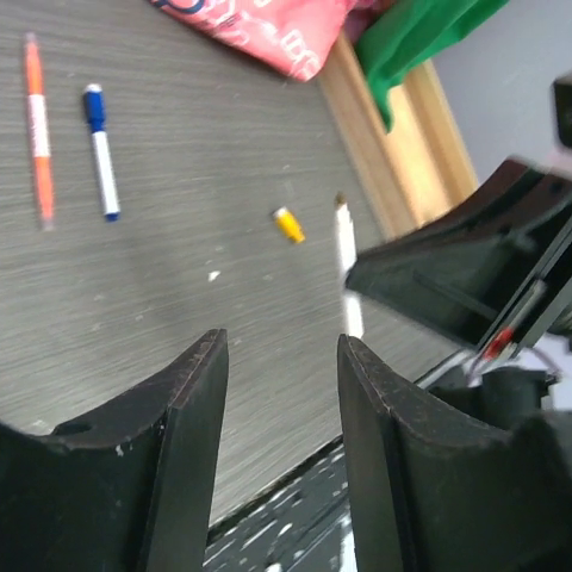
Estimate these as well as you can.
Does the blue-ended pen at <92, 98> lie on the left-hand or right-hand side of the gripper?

Left

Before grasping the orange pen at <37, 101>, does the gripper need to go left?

Yes

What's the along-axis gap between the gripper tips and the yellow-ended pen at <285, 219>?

Approx. 11.0 inches

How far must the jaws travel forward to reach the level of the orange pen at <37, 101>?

Approx. 9.3 inches

